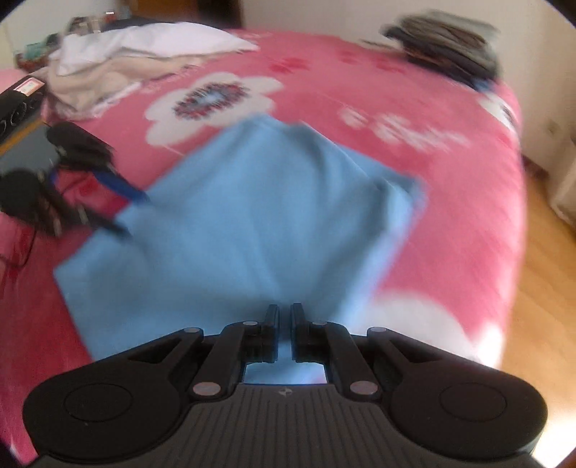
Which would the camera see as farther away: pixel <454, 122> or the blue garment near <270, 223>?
Pixel <454, 122>.
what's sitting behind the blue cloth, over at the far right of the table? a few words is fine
a stack of dark folded fabric
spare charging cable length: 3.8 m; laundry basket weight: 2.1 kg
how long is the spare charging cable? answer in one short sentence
the spare charging cable is 3.8 m long.
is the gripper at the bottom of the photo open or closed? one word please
closed
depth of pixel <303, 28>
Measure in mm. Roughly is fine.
1399 mm.
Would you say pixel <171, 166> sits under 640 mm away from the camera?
Yep.
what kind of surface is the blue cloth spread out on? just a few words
a pink flowered tablecloth
